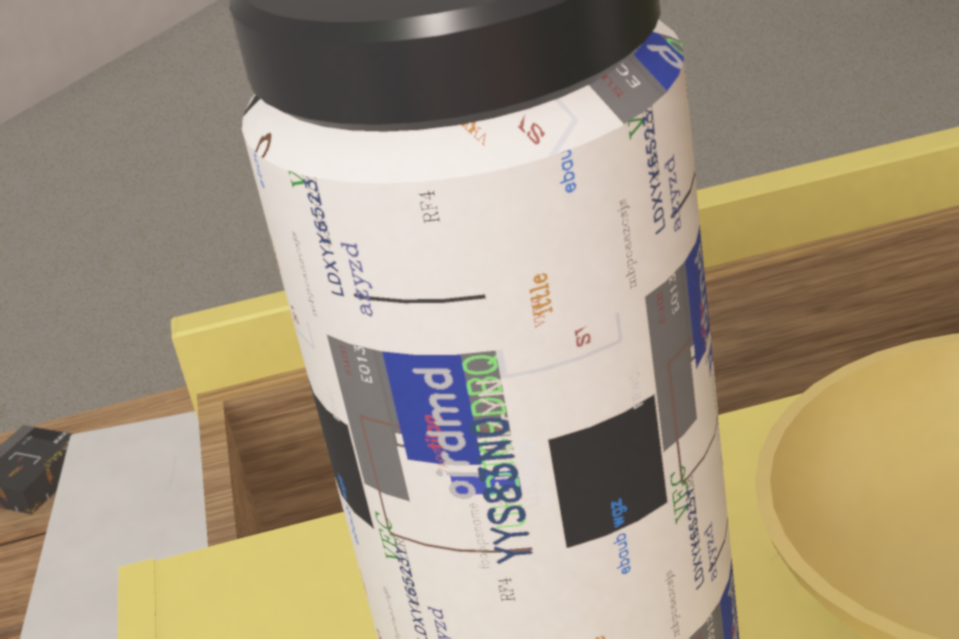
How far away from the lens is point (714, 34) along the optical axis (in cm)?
336.5

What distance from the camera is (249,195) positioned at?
9.956 feet

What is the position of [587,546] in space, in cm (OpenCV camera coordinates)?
(1.6, 3.4, 22.0)

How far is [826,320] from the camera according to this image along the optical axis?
49.7 centimetres

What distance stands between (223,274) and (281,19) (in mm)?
2608

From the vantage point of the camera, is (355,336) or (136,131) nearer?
(355,336)

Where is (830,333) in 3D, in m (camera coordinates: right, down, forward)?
(0.118, 0.005, 0.500)

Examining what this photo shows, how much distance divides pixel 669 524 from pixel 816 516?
9.0 cm

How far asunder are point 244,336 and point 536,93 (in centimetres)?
29.1

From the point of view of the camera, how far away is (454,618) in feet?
0.755

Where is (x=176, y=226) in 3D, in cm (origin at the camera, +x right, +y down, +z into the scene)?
(-60.5, -18.6, 296.6)

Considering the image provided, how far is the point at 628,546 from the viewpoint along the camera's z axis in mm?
224

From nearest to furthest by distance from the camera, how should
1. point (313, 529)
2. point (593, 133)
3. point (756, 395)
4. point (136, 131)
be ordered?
point (593, 133)
point (313, 529)
point (756, 395)
point (136, 131)

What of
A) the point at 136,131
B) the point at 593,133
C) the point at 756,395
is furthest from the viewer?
the point at 136,131

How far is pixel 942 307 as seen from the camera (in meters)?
0.504

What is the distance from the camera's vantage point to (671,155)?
204 millimetres

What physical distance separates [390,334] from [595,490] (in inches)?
1.54

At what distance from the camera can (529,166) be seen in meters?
0.188

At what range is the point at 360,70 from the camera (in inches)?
7.26

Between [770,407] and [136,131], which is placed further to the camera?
[136,131]

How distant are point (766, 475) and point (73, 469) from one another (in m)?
0.652

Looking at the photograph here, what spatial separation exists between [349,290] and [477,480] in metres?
0.034
